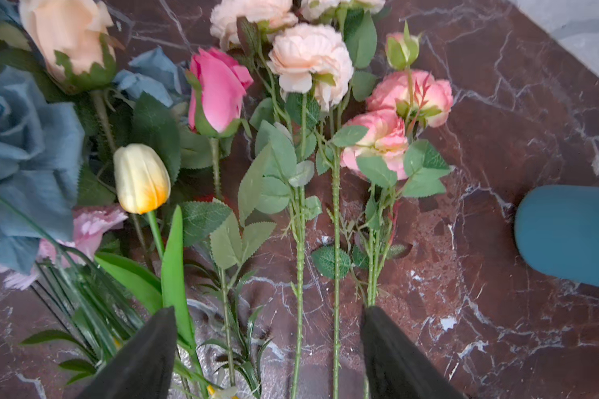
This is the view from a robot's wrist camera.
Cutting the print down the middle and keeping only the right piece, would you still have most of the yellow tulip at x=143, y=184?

no

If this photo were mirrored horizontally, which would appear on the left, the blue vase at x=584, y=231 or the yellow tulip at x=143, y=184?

the blue vase

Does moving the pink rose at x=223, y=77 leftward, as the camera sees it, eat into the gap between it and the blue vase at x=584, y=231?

no

